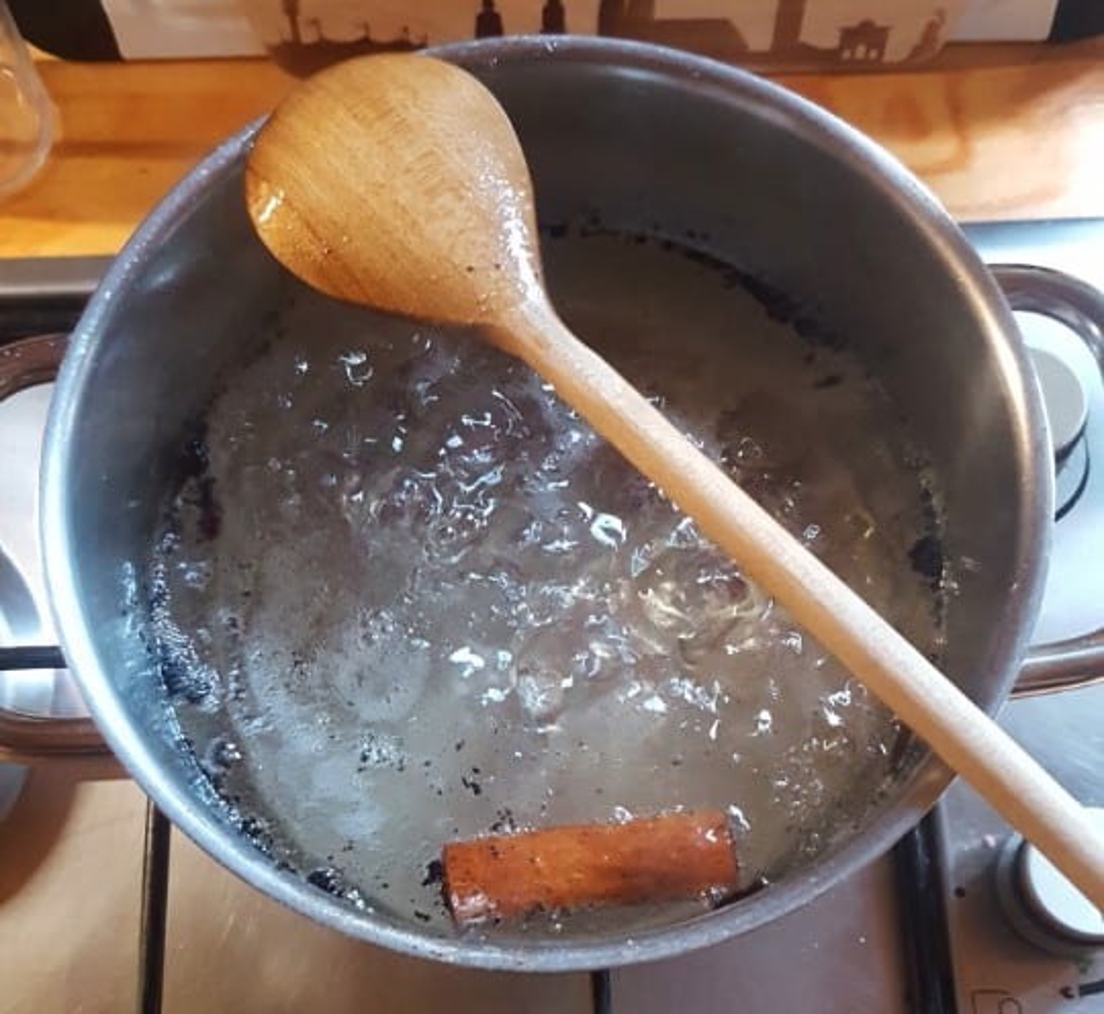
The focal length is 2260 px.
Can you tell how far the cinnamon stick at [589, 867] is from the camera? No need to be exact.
I'd estimate 53 centimeters.
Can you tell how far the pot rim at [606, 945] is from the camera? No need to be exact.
I'd estimate 48 centimeters.
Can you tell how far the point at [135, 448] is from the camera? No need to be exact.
I'd estimate 57 centimeters.
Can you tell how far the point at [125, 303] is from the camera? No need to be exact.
I'd estimate 53 centimeters.
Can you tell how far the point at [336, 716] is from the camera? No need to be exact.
I'd estimate 57 centimeters.
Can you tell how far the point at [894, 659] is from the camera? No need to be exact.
I'd estimate 48 centimeters.
